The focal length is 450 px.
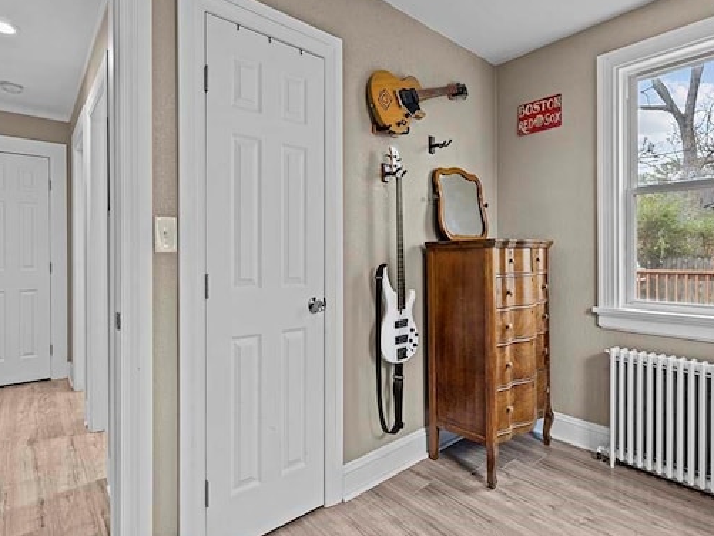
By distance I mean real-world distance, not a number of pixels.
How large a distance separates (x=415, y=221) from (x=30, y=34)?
8.00 feet

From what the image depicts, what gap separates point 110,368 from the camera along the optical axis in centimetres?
153

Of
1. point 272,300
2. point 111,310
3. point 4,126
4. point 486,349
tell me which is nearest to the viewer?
point 111,310

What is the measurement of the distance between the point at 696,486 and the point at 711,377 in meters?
0.55

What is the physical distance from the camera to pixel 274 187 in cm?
182

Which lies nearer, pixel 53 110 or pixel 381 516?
pixel 381 516

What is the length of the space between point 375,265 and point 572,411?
155 cm

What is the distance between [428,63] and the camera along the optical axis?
257cm

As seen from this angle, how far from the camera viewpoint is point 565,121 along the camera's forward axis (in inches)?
107

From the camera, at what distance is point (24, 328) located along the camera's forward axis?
3955mm

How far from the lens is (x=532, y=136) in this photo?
9.45 ft

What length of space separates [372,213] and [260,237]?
0.67 m

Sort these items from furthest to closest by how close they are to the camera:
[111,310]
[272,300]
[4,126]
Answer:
1. [4,126]
2. [272,300]
3. [111,310]

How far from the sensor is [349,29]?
7.01 feet

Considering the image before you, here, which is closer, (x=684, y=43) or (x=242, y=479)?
(x=242, y=479)

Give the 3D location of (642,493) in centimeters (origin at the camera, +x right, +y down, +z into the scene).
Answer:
(136, 108, 215)

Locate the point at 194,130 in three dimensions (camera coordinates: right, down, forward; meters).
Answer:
(-0.57, -0.48, 1.57)

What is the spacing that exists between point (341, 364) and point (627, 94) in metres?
2.16

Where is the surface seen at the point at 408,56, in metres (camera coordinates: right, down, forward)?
(0.27, -1.14, 2.44)

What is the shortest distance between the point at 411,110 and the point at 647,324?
1.67 meters

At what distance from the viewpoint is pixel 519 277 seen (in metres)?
2.33

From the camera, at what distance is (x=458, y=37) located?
2.70 metres
